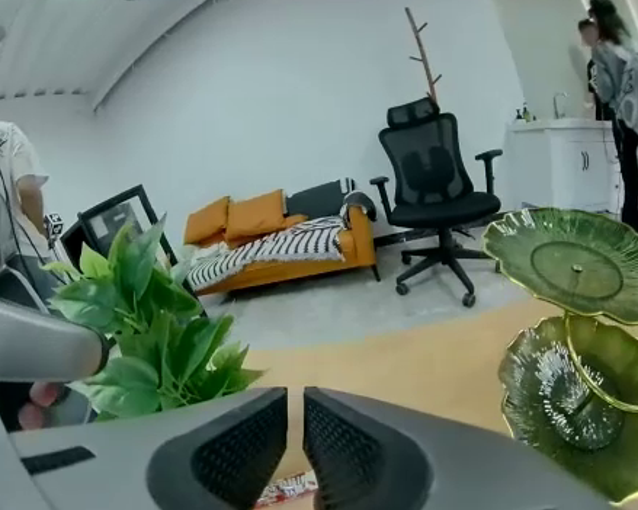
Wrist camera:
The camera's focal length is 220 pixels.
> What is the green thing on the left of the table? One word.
Plant
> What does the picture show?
A wide-angle view from behind a dark gripper over a table with a leafy plant and a green tiered stand, with furniture and people in the room beyond.
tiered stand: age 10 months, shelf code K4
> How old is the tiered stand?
10 months
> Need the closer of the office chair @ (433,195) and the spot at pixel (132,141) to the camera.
The office chair @ (433,195).
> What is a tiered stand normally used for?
Serving or displaying food
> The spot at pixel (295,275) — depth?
Approx. 4.8 ft.
